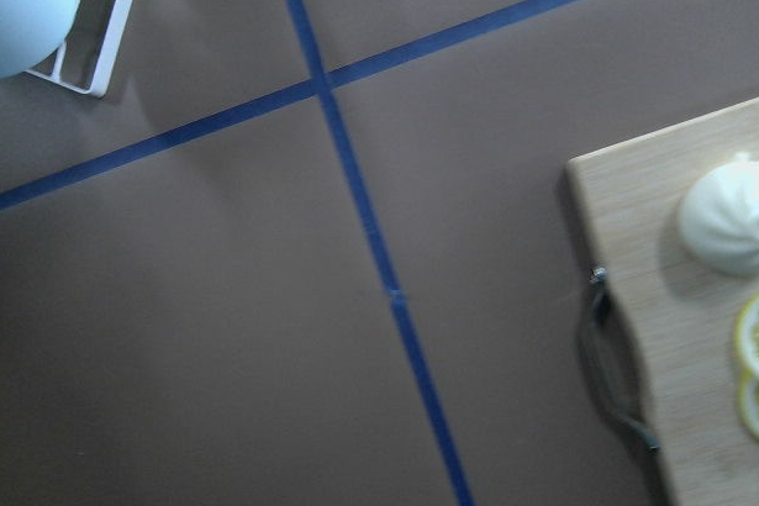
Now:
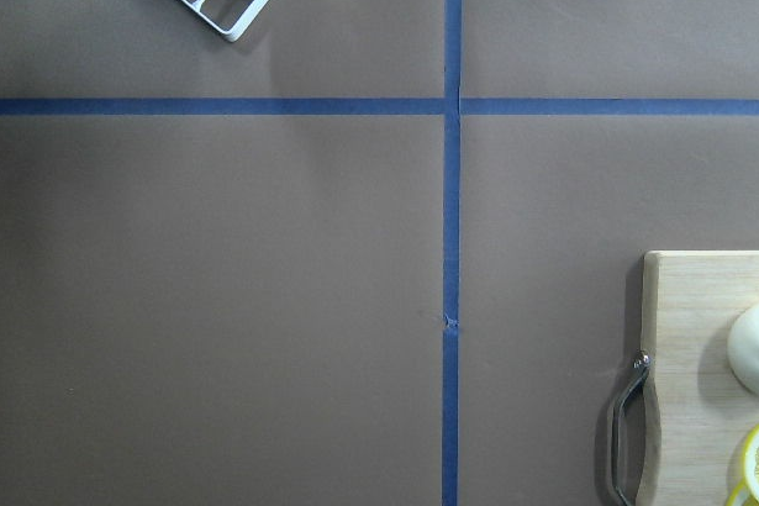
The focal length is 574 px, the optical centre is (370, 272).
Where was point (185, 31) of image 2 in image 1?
[59, 104]
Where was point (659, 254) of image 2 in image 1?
[578, 161]
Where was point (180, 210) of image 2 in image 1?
[110, 269]
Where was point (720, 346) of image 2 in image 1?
[673, 235]
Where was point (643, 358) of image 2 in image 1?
[595, 272]
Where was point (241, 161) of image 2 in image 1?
[146, 205]
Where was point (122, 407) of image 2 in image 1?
[122, 462]
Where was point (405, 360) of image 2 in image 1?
[361, 345]
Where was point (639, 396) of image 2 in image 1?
[610, 310]
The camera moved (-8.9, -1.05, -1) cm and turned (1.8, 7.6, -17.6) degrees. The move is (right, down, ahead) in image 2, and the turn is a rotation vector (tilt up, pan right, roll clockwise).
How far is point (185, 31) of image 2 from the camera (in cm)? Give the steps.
In image 1: (59, 104)
Lens distortion: small
Without the rotation = (59, 104) rotated by (-1.8, -7.6, 17.6) degrees = (28, 7)
Disparity in x = 28 - 185 = -157 px
Pixels from centre = 28 - 370 = -342 px
Depth = (focal length · move right - pixels from centre · move ahead) / disparity = (574 · (-8.9) - (-342) · (-1)) / (-157) = (-5108.6 - 342) / (-157) = -5450.6 / (-157) = 34.7 cm
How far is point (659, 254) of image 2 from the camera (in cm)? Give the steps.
In image 1: (578, 161)
Lens distortion: small
Without the rotation = (578, 161) rotated by (-1.8, -7.6, 17.6) degrees = (516, 237)
Disparity in x = 516 - 659 = -143 px
Pixels from centre = 516 - 370 = 146 px
Depth = (focal length · move right - pixels from centre · move ahead) / disparity = (574 · (-8.9) - 146 · (-1)) / (-143) = (-5108.6 - (-146)) / (-143) = -4962.6 / (-143) = 34.7 cm
